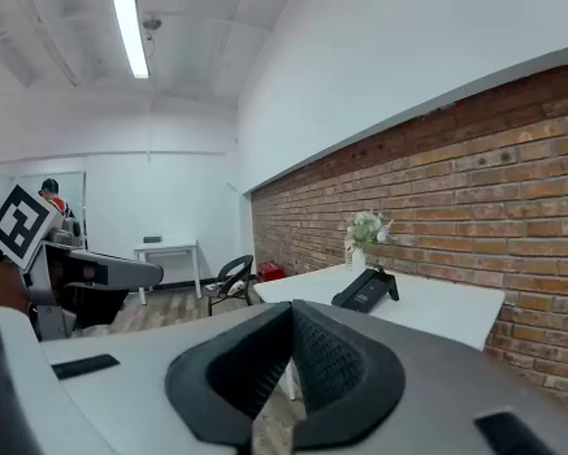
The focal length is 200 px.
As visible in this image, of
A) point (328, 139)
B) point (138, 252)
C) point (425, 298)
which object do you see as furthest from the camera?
point (138, 252)

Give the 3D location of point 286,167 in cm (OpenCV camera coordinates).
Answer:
(2.0, -49.5, 155.4)

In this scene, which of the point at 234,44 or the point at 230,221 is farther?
the point at 230,221

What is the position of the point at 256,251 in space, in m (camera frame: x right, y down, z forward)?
(-0.430, 0.383, 3.090)

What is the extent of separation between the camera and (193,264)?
291.9 cm

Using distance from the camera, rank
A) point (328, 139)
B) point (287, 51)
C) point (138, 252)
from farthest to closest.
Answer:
point (138, 252)
point (287, 51)
point (328, 139)

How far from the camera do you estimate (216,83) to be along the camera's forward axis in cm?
263.2

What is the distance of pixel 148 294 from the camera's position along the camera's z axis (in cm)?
264.5

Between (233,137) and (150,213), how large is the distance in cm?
189.1

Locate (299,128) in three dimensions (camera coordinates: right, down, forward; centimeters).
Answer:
(11.1, -72.0, 130.7)

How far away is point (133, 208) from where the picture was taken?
2.665 metres

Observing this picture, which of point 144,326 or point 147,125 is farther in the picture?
point 147,125

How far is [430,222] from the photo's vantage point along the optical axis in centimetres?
69.5

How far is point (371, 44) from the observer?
63.9 centimetres

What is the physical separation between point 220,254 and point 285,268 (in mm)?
1465

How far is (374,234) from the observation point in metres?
0.816

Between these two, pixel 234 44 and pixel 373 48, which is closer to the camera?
pixel 373 48

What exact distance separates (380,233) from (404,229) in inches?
5.98

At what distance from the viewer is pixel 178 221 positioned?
9.582 ft

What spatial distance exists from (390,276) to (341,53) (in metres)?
1.146

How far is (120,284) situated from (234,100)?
12.878ft

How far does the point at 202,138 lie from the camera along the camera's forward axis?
9.843 ft

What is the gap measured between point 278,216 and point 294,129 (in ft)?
3.342
